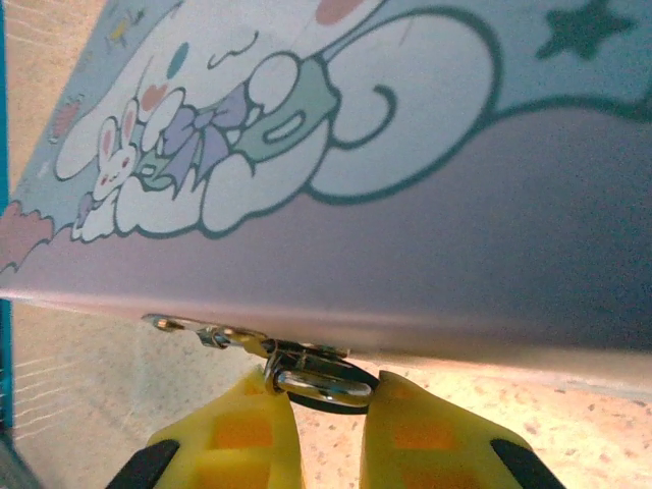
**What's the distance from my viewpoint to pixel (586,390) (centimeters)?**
12 cm

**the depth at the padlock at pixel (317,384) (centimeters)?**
8 cm

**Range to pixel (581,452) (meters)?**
0.13 m

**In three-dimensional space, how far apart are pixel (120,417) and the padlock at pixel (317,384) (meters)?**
0.31 m

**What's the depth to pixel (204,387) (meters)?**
0.25 m

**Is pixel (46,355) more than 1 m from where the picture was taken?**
No

